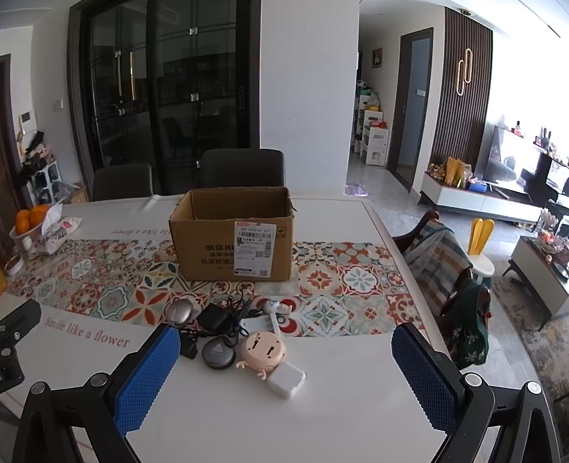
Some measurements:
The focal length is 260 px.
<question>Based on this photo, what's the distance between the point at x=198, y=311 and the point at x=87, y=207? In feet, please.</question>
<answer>2.7 ft</answer>
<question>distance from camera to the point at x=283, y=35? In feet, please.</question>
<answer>4.0 ft</answer>
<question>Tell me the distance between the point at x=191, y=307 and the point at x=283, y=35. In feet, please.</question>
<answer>5.1 ft</answer>
